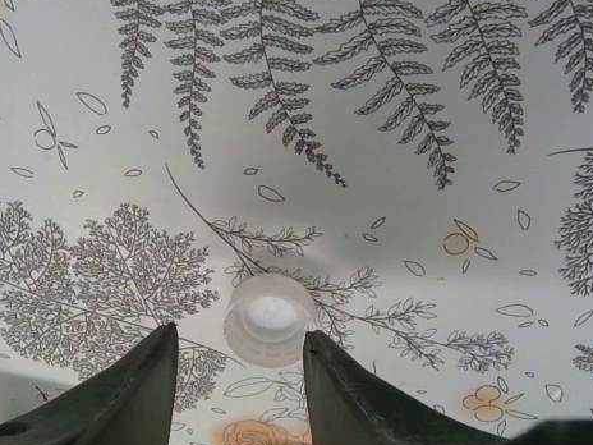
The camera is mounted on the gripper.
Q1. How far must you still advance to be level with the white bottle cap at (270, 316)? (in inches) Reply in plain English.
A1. That'd be 0.7 inches.

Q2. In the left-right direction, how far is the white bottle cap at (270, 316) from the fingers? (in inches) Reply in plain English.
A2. Estimate: 0.4 inches to the right.

